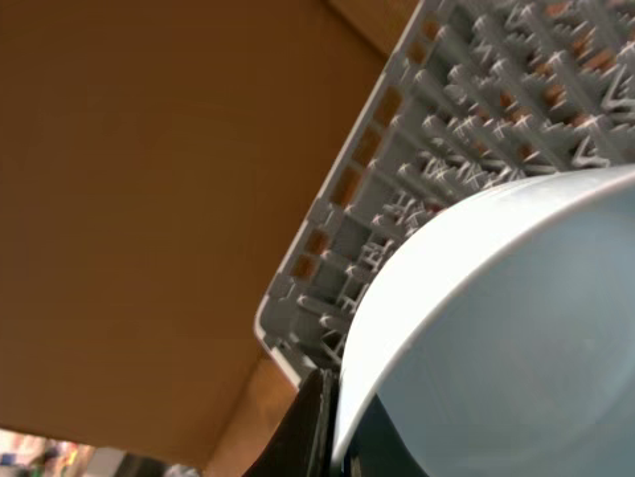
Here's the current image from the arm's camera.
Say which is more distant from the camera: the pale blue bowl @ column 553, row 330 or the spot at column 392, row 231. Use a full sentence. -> Depth comparison of the pale blue bowl @ column 553, row 330 and the spot at column 392, row 231: the farther is the spot at column 392, row 231.
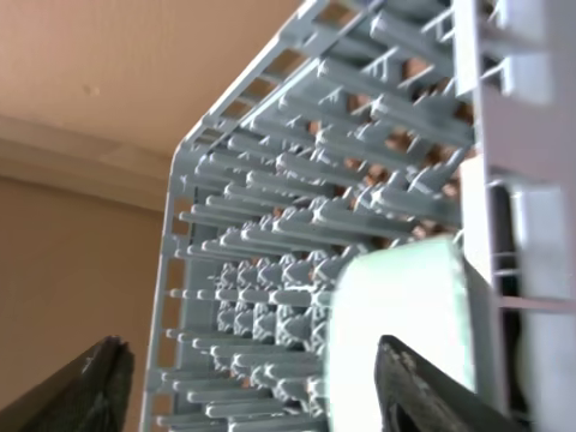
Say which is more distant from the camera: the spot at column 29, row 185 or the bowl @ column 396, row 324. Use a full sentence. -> Depth comparison of the spot at column 29, row 185 and the bowl @ column 396, row 324: the farther is the spot at column 29, row 185.
